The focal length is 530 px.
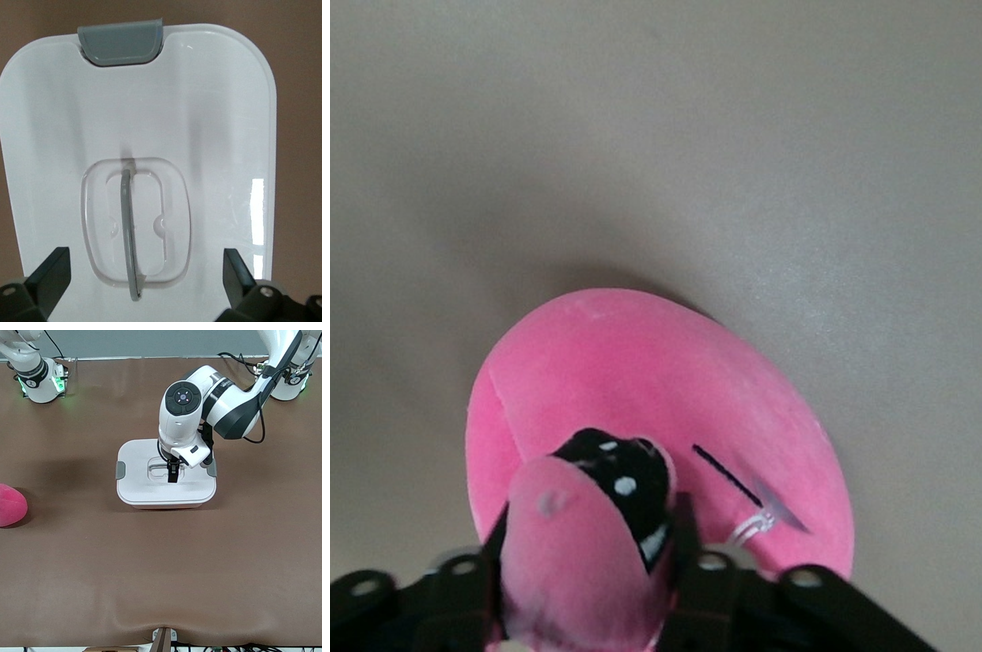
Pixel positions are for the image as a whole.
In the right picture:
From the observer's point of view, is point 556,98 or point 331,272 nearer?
point 556,98

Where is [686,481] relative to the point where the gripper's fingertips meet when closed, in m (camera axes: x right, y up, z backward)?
(0.028, 0.008, -0.013)

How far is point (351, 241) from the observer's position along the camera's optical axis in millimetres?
293

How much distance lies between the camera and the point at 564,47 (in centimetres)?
27.1

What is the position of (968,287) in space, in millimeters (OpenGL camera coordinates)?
(161, 20, -275)

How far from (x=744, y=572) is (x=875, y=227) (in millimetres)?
211

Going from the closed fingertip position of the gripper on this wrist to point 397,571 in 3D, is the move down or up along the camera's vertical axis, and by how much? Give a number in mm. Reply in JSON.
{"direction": "down", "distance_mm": 95}

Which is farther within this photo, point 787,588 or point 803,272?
point 803,272

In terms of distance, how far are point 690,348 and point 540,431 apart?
6.8 cm

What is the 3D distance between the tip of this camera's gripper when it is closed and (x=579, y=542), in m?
0.052

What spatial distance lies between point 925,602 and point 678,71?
1.057 ft

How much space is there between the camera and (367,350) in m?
0.302

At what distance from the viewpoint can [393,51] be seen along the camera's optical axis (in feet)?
0.908

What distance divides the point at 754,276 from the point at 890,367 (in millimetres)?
87

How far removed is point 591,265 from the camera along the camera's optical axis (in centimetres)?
28.7

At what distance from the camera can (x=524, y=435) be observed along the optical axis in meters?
0.178

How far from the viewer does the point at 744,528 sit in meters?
0.164

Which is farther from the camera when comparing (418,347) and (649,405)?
(418,347)

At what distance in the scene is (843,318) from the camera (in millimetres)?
282

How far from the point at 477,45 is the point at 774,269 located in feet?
0.647

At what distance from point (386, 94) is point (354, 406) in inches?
7.14

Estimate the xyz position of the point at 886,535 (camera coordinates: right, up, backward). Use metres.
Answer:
(0.129, -0.118, -0.297)

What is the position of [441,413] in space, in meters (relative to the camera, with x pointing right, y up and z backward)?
(-0.127, -0.052, -0.305)

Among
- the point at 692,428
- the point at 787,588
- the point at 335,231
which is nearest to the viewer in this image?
the point at 787,588

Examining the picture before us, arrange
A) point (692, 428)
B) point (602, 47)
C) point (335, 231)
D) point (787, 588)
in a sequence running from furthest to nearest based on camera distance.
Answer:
1. point (335, 231)
2. point (602, 47)
3. point (692, 428)
4. point (787, 588)

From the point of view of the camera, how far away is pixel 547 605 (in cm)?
10.6

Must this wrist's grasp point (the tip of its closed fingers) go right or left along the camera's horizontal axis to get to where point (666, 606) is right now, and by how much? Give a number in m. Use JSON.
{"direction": "right", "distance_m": 0.020}
